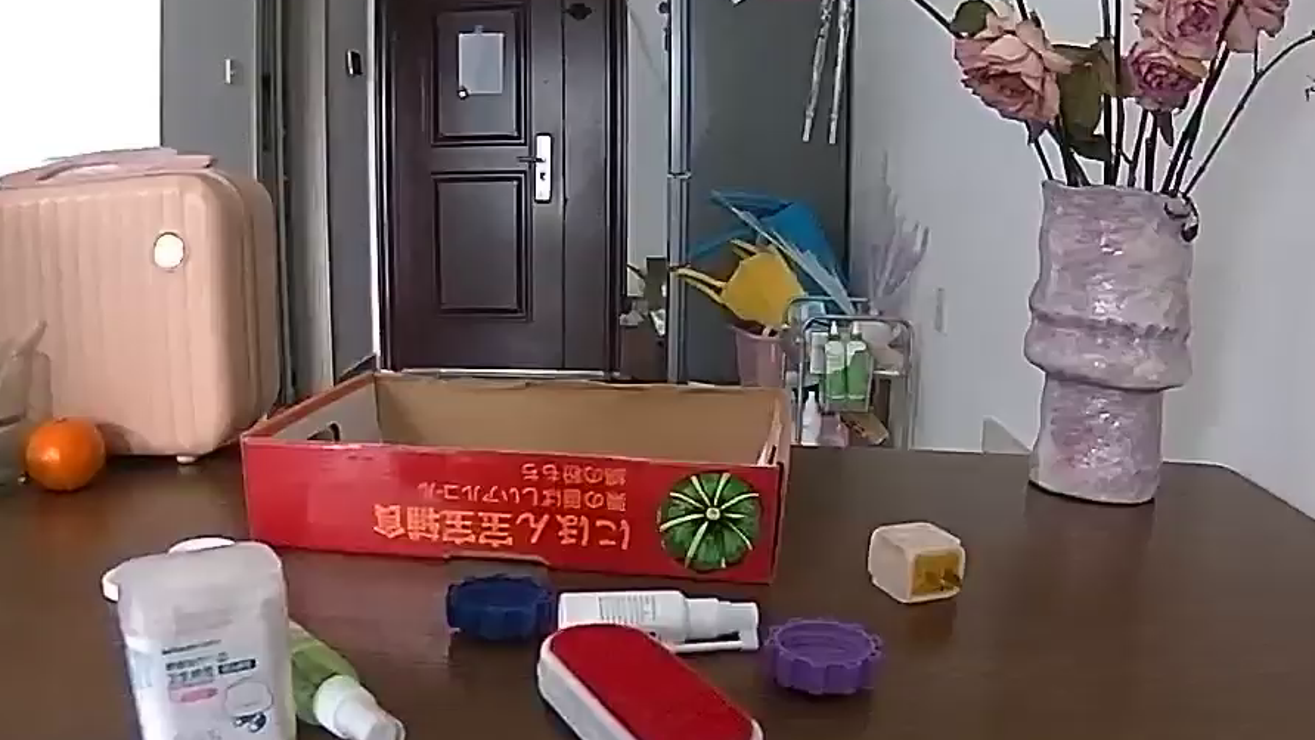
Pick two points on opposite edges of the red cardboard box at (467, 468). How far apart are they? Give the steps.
Physical size ≈ 32.0 cm
Opposite edges: (241, 455), (782, 487)
Size in pixels = √((782 − 241)² + (487 − 455)²) = 542 px
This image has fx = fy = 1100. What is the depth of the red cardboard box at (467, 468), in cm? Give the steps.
Depth = focal length × physical size / size in pixels = 1100 × 32.0 / 542 = 64.9 cm
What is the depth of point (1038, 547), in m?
0.667
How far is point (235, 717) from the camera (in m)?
0.413
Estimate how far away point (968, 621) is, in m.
0.560
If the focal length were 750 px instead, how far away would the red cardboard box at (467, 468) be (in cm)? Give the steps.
Depth = focal length × physical size / size in pixels = 750 × 32.0 / 542 = 44.3 cm
